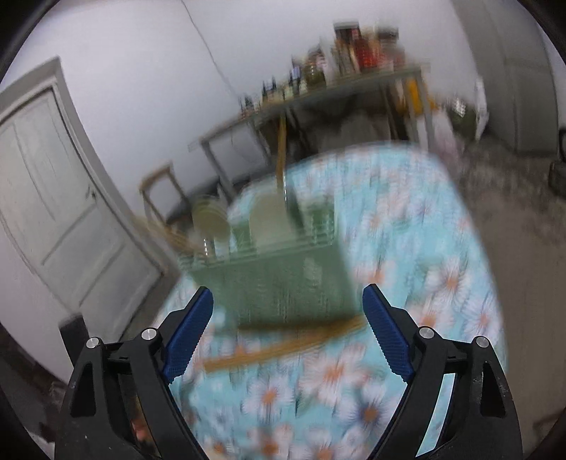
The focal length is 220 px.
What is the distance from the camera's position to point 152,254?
145.8 cm

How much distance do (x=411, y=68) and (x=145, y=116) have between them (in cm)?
169.2

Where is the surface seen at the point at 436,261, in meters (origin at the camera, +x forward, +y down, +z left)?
(0.226, 0.036, -0.184)

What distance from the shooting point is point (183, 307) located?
14.42 inches

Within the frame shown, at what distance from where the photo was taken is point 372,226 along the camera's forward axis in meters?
0.325

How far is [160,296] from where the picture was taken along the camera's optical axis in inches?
53.52

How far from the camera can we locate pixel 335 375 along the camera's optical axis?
0.185 m

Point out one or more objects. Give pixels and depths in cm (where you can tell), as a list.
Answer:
- white door (60, 198)
- holder (283, 283): 19.4 cm

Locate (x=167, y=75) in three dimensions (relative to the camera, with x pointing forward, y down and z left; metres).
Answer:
(1.316, -1.395, 1.078)

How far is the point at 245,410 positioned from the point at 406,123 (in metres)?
1.760

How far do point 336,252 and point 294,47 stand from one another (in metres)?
2.197

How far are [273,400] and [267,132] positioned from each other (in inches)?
68.12

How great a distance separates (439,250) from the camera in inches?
9.20

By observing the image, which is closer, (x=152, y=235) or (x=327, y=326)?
(x=327, y=326)

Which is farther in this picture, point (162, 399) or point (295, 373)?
point (295, 373)

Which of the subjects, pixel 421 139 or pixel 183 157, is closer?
pixel 421 139

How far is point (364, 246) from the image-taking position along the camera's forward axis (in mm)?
305

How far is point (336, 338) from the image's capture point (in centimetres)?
22.0
